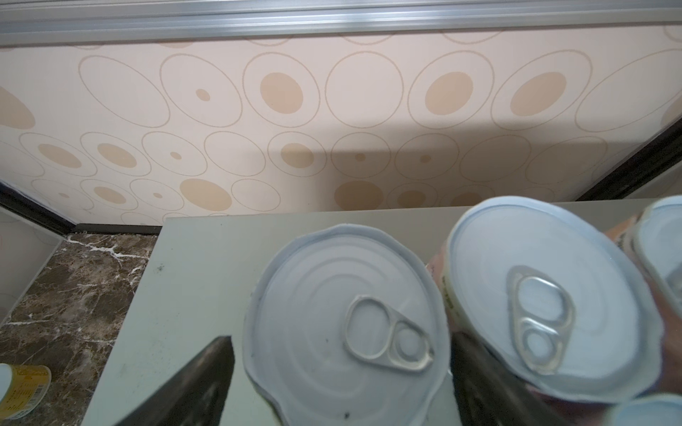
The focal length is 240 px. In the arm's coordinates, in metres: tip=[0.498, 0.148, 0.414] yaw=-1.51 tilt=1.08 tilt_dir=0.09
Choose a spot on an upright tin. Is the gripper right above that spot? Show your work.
Upright tin: pixel (343, 324)
Going straight down, the gripper lands at: (338, 346)
Gap right in the image: about 0.003 m
Gap up in the image: about 0.006 m
Image right, in the arm's axes = (cos(yaw), sin(yaw)) = (cos(-1.51), sin(-1.51)) = (0.061, -0.998)
Image up, in the arm's axes = (-sin(yaw), cos(yaw)) = (0.998, 0.061)
Move = gap right * image right + gap up * image up = 0.003 * (0.061, -0.998) + 0.006 * (0.998, 0.061) = (0.006, -0.003) m
New position = tip + move = (0.498, 0.148) + (0.006, -0.003) = (0.504, 0.145) m
Length of the move = sqrt(0.006^2 + (-0.003)^2) = 0.007 m
Lined up (within 0.02 m)? 0.007 < 0.02, so yes
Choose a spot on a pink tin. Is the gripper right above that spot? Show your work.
Pink tin: pixel (538, 295)
Going straight down, the gripper lands at: (338, 346)
Gap right in the image: about 0.078 m
Gap up in the image: about 0.014 m
Image right, in the arm's axes = (cos(yaw), sin(yaw)) = (cos(-1.51), sin(-1.51)) = (0.061, -0.998)
Image up, in the arm's axes = (-sin(yaw), cos(yaw)) = (0.998, 0.061)
Move = gap right * image right + gap up * image up = 0.078 * (0.061, -0.998) + 0.014 * (0.998, 0.061) = (0.019, -0.077) m
New position = tip + move = (0.498, 0.148) + (0.019, -0.077) = (0.517, 0.071) m
Length of the move = sqrt(0.019^2 + (-0.077)^2) = 0.079 m
Lined up (within 0.02 m)? 0.079 >= 0.02, so no
